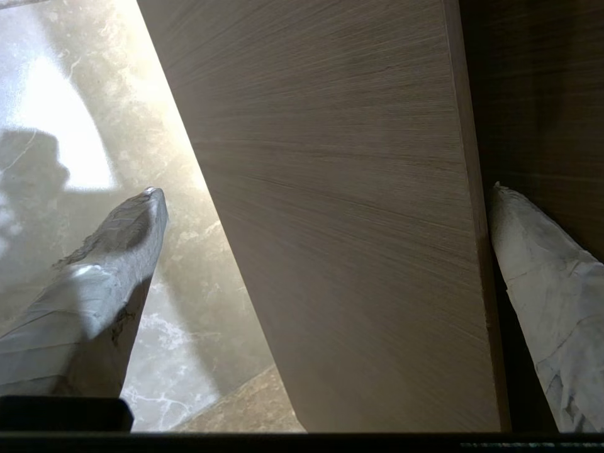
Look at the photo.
| pixel <267, 387> depth (from camera) | 63.3 cm |
| estimated depth of pixel <577, 417> | 7.6 cm |
| camera range to pixel <301, 29> | 13.6 cm |
| distance to pixel <192, 392> minus distance to pixel <23, 225> | 15.1 cm |
| viewer distance to pixel <318, 44> | 13.2 cm |
